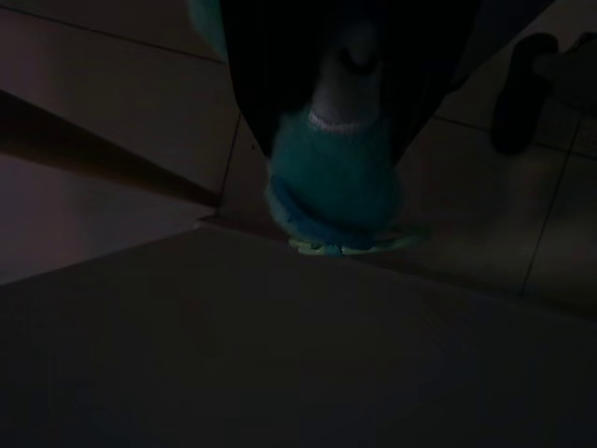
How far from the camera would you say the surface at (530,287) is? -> 62.6 cm
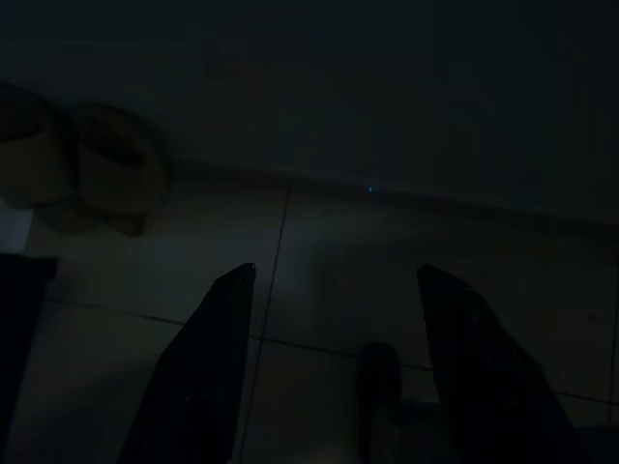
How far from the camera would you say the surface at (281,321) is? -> 61.0 cm
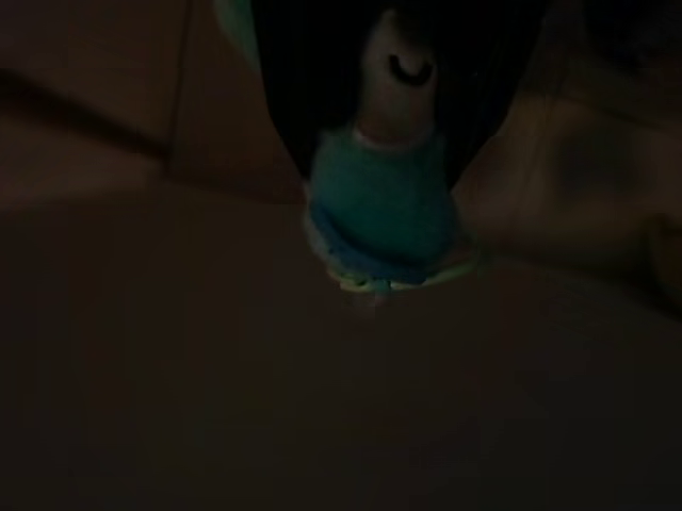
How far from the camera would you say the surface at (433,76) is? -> 6.4 cm
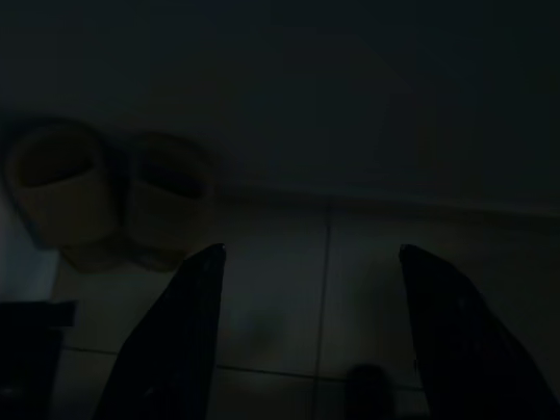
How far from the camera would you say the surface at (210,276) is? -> 9.6 cm
